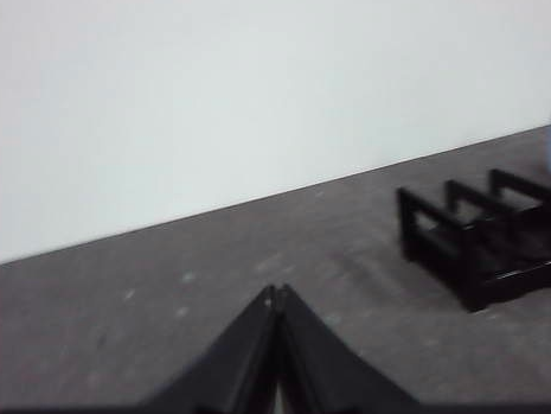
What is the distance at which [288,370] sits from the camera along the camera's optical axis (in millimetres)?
105

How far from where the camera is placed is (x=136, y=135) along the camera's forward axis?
0.720 metres

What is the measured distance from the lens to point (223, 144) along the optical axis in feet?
2.484

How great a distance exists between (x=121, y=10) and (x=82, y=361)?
426 mm

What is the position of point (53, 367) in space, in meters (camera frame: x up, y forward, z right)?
(-0.138, 0.472, -0.192)

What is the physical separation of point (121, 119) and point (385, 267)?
1.298ft

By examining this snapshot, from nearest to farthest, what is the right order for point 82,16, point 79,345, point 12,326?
1. point 79,345
2. point 12,326
3. point 82,16

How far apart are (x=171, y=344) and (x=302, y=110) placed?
0.416m

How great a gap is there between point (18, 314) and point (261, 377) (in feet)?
1.810

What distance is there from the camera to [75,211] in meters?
0.729

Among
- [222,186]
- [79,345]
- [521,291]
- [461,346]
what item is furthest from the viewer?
[222,186]

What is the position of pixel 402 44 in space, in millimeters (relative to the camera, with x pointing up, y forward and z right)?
(237, 780, 185)

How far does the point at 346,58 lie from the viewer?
30.14 inches

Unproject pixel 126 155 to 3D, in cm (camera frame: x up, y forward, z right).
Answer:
(6.9, 72.5, -20.1)

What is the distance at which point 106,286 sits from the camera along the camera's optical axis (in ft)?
1.975

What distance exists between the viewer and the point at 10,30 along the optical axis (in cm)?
64.2

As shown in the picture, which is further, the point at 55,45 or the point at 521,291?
the point at 55,45

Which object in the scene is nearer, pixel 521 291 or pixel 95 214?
pixel 521 291

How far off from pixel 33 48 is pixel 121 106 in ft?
0.397

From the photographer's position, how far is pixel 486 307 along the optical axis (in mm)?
454

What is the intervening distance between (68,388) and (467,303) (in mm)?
335

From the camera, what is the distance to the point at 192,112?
2.397 ft

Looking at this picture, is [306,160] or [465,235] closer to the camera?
[465,235]
